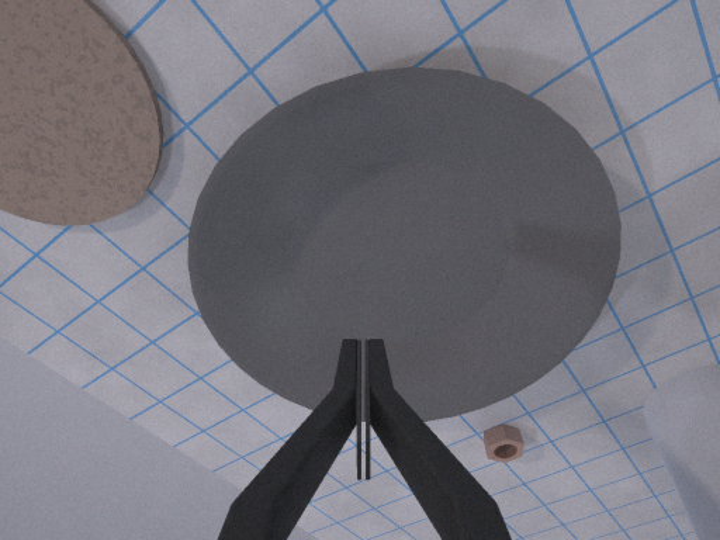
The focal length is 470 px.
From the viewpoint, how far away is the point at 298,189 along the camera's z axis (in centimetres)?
17.2

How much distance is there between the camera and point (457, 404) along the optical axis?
220mm

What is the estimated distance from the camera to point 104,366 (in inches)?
9.29

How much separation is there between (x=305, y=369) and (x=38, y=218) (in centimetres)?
12.4

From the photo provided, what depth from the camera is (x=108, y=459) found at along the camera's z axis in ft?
4.403

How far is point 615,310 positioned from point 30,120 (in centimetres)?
24.5

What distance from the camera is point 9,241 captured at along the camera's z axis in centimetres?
19.4

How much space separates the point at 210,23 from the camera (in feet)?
0.486

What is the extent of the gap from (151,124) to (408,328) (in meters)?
0.132

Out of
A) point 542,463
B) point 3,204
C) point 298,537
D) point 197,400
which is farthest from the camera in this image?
point 298,537

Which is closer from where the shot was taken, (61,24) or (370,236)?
(61,24)

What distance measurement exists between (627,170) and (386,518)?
26.2 cm

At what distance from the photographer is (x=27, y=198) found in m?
0.179

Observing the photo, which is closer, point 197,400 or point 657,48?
point 657,48

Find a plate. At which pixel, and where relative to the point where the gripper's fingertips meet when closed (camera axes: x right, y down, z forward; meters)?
[405, 239], offset (0.017, -0.037, 0.054)

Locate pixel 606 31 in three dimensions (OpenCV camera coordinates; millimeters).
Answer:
(78, -75, 149)

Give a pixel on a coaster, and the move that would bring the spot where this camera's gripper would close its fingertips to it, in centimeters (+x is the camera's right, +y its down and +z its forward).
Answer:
(72, 114), offset (-9.9, -7.8, 2.6)

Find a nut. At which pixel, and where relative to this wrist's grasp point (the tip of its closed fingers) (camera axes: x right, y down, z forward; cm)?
(499, 438), offset (7.5, 6.6, 12.1)

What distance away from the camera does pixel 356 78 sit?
5.36 inches

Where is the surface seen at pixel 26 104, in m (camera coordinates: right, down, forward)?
(-0.112, -0.056, 0.159)
